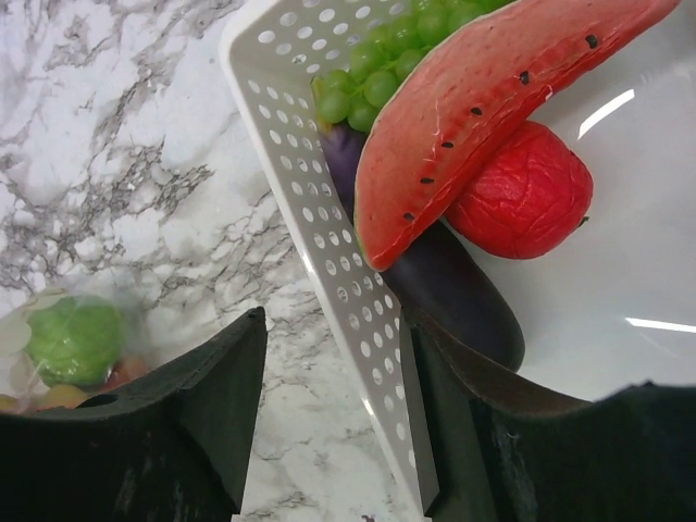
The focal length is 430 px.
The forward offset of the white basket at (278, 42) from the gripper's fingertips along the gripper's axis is fifteen centimetres.
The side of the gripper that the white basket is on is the left.
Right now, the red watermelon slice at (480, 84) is twelve centimetres from the gripper tips.
